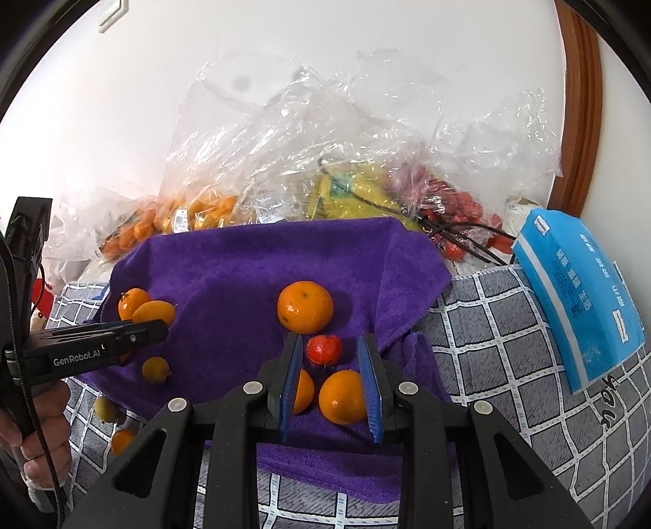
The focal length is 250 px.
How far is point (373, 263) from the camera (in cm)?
22.7
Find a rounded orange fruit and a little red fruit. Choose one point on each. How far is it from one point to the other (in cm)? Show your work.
Rounded orange fruit: at (344, 397), depth ~ 12.8 cm
Little red fruit: at (324, 350), depth ~ 16.0 cm
Difference across the image ~ 2.2 cm
Depth difference = 16.0 - 12.8 = 3.2 cm
Distance = sqrt(difference across the image**2 + depth difference**2) = sqrt(2.2**2 + 3.2**2) = 3.9 cm
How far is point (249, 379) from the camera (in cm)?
16.9
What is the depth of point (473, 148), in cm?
25.0
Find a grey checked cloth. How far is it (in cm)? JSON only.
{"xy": [509, 366], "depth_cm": 14.1}
